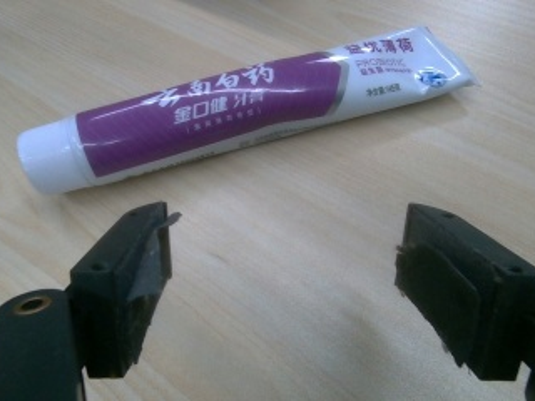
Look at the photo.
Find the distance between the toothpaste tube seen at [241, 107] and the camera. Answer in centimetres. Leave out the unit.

14.4

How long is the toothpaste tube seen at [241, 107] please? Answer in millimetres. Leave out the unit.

190

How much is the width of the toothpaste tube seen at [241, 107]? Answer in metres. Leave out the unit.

0.031

